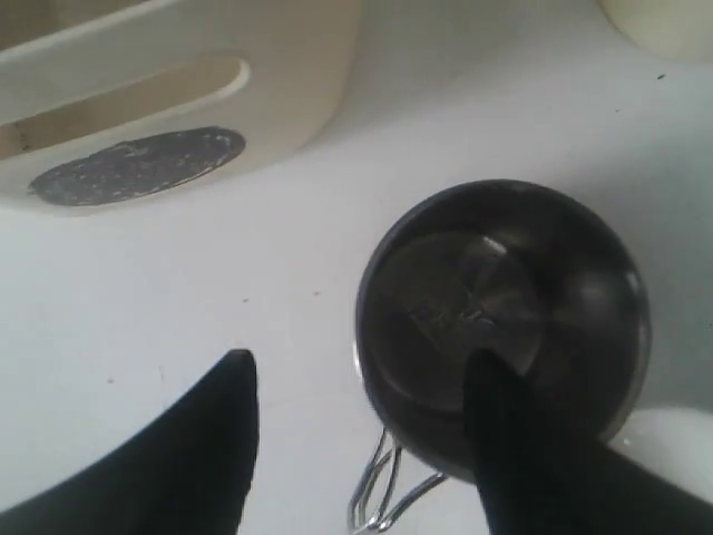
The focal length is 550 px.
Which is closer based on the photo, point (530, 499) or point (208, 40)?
point (530, 499)

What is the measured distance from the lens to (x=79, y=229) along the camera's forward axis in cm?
22.8

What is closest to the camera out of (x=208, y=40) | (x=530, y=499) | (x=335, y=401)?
(x=530, y=499)

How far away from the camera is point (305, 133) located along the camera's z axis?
0.689 feet

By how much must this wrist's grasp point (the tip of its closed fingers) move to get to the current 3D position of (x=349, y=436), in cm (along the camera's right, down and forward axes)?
(-0.4, 4.5, 9.9)

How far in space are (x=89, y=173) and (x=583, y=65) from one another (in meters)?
0.198

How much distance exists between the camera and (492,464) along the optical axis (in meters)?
0.099

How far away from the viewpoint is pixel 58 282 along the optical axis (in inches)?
8.88

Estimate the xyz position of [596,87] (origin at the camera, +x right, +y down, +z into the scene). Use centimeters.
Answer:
(10.3, -6.6, 23.5)

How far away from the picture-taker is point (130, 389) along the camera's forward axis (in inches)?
8.69

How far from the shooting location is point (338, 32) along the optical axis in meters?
0.143

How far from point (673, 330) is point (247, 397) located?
0.192 m

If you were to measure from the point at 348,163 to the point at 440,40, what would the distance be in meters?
0.067

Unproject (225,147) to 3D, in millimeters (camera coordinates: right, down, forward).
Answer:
(-43, -31, 181)

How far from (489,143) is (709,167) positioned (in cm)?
9.2

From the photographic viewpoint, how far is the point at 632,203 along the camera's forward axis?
0.231 metres

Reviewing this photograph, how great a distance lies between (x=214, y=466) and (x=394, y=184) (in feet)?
0.525

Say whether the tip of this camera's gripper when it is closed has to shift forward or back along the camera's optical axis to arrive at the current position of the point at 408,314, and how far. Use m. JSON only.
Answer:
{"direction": "forward", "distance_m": 0.104}

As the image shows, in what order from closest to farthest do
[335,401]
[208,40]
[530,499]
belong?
[530,499], [208,40], [335,401]

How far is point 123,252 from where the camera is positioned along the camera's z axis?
0.227 meters

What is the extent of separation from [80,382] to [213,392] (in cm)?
15.5

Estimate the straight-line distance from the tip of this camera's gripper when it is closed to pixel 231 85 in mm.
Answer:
79

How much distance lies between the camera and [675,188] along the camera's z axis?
9.13 inches

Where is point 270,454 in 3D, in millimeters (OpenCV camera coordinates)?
(-33, 83, 218)

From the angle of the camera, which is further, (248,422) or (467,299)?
(467,299)

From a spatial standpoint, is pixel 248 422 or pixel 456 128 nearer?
pixel 248 422

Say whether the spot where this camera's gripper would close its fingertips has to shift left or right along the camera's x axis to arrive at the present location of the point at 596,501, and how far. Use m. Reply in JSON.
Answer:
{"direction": "right", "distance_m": 0.027}
